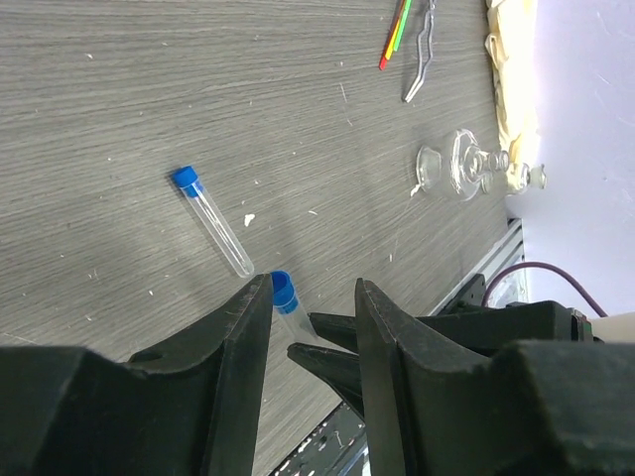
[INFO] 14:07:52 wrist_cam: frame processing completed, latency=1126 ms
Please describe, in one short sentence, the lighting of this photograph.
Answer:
The scene is lit by fairly even, diffuse light.
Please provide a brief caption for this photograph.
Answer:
Robot gripper above tubes on a wooden surface
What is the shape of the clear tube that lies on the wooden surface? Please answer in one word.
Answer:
Cylindrical
Camera-to-pixel (41,304) range? Give it in mm. Just the number.
Answer:
188
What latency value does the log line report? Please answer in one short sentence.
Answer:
The log line reports a latency of 1126 ms.
